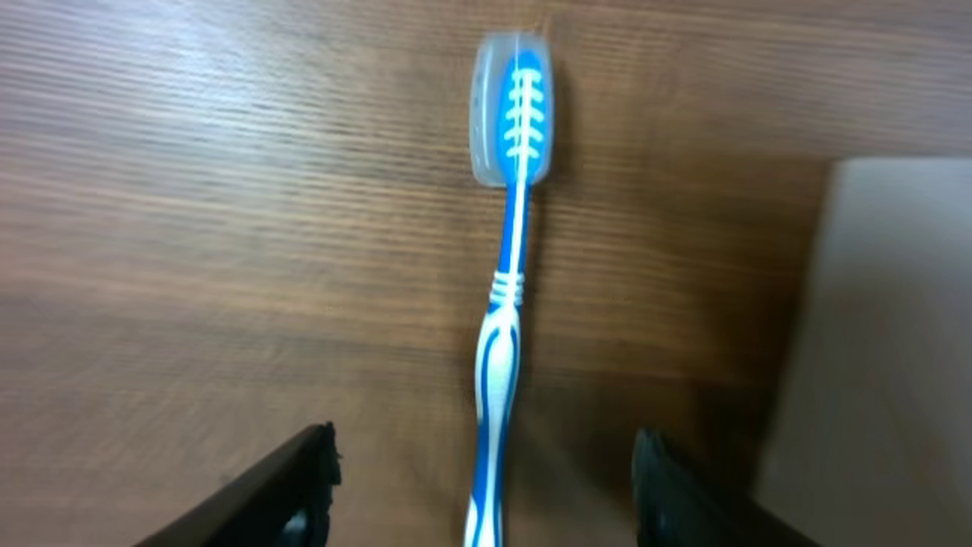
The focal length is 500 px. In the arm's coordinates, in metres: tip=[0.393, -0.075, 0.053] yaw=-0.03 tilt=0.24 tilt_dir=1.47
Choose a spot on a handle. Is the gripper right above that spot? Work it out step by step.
Handle: at (501, 382)
Where the gripper would land: (481, 357)
Gap right in the image: about 0.005 m
Gap up in the image: about -0.007 m
Image right, in the arm's axes = (cos(yaw), sin(yaw)) = (cos(-0.03), sin(-0.03)) = (1.000, -0.030)
Image up, in the arm's axes = (-sin(yaw), cos(yaw)) = (0.030, 1.000)
Move = gap right * image right + gap up * image up = 0.005 * (1.000, -0.030) + (-0.007) * (0.030, 1.000) = (0.005, -0.007) m
Target = tip + move = (0.393, -0.075) + (0.005, -0.007) = (0.398, -0.082) m
Length of the move = sqrt(0.005^2 + (-0.007)^2) = 0.009 m
Lined up (within 0.02 m)? 0.009 < 0.02, so yes
